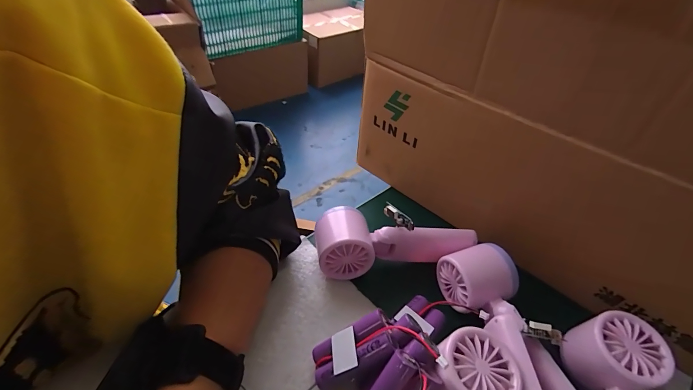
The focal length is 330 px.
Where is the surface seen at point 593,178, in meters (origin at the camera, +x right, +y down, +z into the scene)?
(0.196, -0.013, 0.260)

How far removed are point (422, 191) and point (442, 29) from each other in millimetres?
182

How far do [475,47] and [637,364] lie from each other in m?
0.274

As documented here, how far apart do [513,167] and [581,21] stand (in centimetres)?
12.6

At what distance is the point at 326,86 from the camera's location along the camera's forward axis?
209.0 centimetres

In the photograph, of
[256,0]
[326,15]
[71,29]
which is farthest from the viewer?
[326,15]

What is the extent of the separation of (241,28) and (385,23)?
5.224 feet

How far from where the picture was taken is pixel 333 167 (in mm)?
1657

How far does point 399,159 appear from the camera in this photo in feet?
1.333

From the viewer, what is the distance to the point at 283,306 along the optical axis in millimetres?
305

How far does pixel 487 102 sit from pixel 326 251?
19.8 cm

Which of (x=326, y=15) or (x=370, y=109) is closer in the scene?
(x=370, y=109)

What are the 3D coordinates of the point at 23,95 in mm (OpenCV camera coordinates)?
(-152, -47, 154)

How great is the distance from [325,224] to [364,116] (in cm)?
16.4

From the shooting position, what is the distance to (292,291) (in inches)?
12.49

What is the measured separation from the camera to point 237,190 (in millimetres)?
261

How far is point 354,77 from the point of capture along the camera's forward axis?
2061mm

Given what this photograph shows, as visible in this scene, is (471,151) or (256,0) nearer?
(471,151)

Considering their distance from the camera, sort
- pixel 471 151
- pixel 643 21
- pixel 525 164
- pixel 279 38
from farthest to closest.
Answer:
pixel 279 38 > pixel 471 151 > pixel 525 164 > pixel 643 21

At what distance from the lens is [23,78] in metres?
0.151

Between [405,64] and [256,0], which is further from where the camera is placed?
[256,0]

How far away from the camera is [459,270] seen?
299 mm

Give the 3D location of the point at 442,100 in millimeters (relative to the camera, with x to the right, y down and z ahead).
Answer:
(95, -93, 323)
